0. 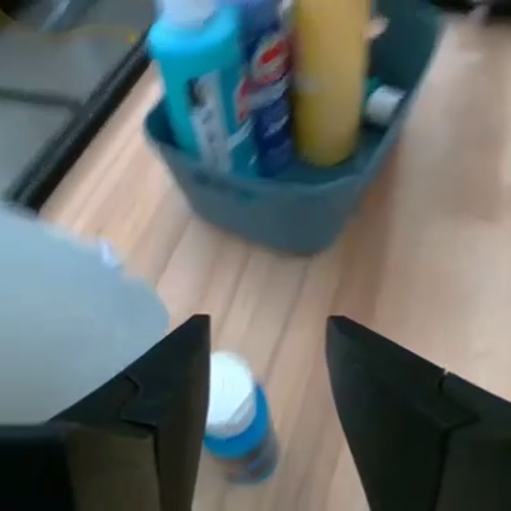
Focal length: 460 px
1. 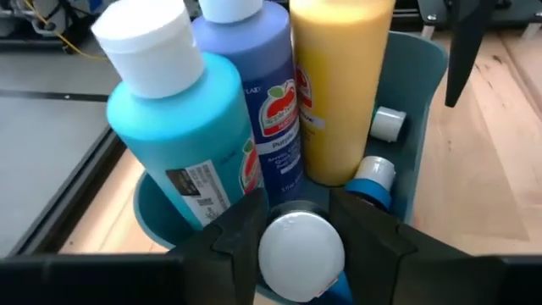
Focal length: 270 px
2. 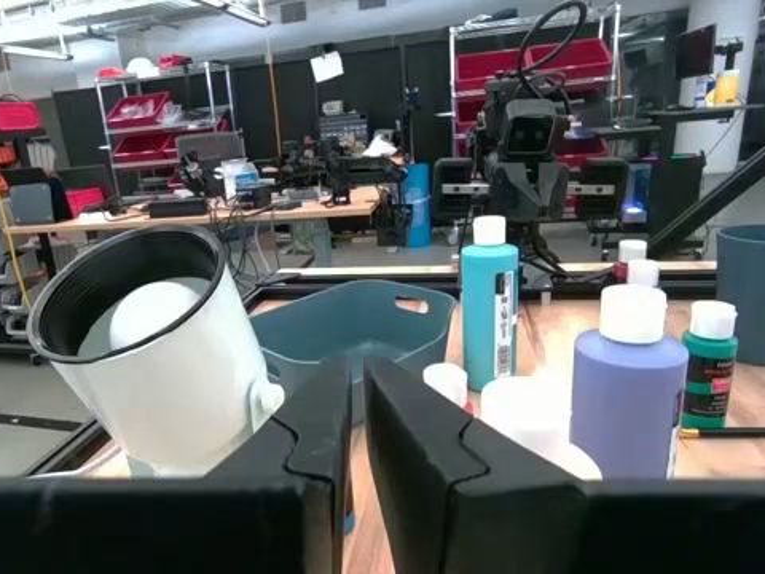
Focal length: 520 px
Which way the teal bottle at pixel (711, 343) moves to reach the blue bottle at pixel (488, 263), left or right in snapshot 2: left.
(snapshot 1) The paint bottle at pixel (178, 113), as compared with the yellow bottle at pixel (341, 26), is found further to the left in the image.
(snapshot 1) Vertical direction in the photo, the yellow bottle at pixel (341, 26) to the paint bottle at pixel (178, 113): down.
